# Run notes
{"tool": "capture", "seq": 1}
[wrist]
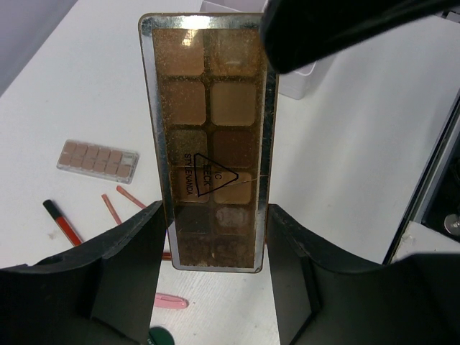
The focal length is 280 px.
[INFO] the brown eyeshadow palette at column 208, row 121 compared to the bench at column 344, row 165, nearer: brown eyeshadow palette
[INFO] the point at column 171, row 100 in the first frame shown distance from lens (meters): 0.11
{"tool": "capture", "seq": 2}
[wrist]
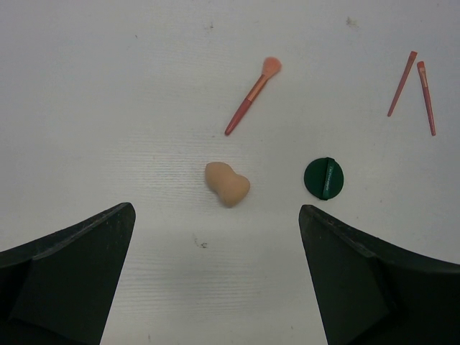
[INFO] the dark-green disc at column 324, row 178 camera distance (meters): 0.35
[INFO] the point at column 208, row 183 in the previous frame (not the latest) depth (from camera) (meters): 0.13
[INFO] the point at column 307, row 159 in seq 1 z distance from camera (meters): 0.42
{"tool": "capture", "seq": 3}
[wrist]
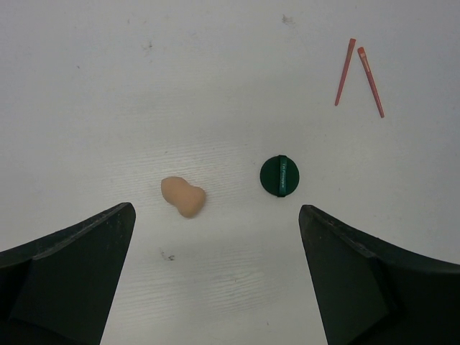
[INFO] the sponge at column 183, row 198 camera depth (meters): 0.32
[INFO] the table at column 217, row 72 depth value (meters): 0.37
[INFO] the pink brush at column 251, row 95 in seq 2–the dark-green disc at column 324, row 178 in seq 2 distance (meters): 0.14
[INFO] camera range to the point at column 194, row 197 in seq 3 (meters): 0.32
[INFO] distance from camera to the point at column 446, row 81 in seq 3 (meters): 0.40
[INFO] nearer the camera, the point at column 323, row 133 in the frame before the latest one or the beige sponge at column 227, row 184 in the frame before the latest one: beige sponge at column 227, row 184 in the frame before the latest one
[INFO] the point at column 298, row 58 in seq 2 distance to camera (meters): 0.37
